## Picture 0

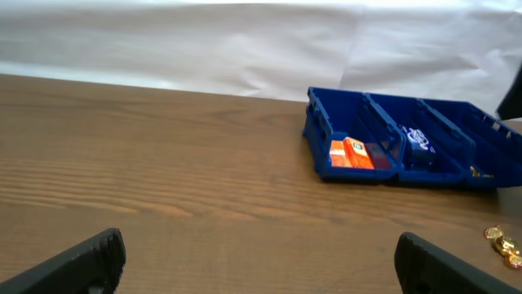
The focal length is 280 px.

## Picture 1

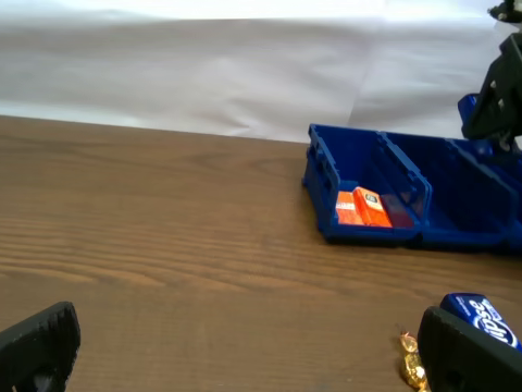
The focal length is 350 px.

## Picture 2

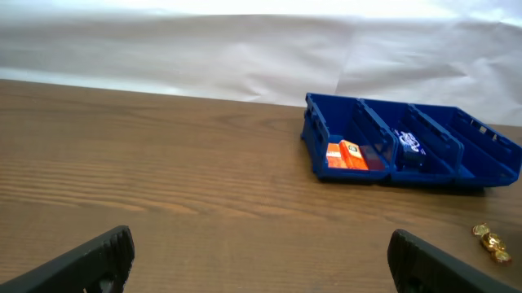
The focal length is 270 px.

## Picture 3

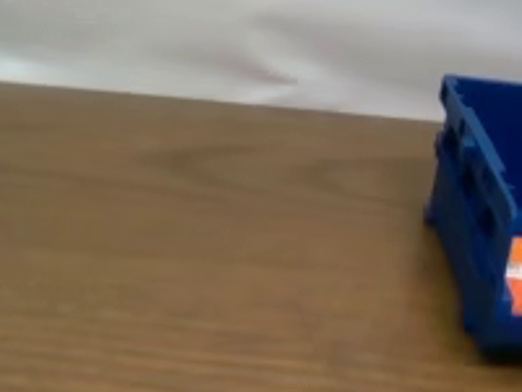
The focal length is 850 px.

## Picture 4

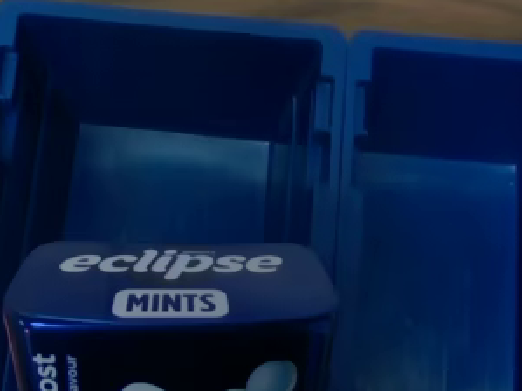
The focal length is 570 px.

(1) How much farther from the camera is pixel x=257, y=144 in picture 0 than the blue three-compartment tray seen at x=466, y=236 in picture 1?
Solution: 67 millimeters
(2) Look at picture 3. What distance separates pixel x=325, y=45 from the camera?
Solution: 583 millimeters
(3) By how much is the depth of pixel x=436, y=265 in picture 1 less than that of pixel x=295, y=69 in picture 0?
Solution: 168 millimeters
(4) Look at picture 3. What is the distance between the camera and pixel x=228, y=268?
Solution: 445 millimeters
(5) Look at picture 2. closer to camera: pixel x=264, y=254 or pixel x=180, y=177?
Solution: Pixel x=264, y=254
